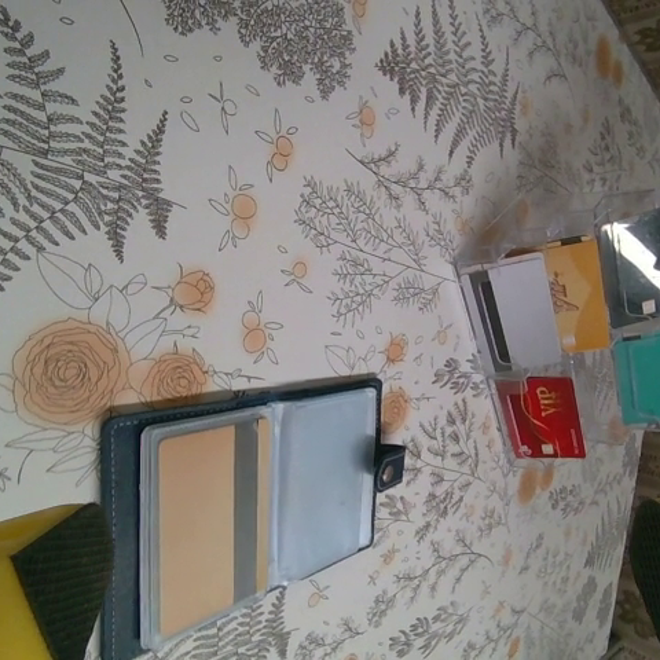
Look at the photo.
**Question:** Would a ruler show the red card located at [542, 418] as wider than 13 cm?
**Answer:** No.

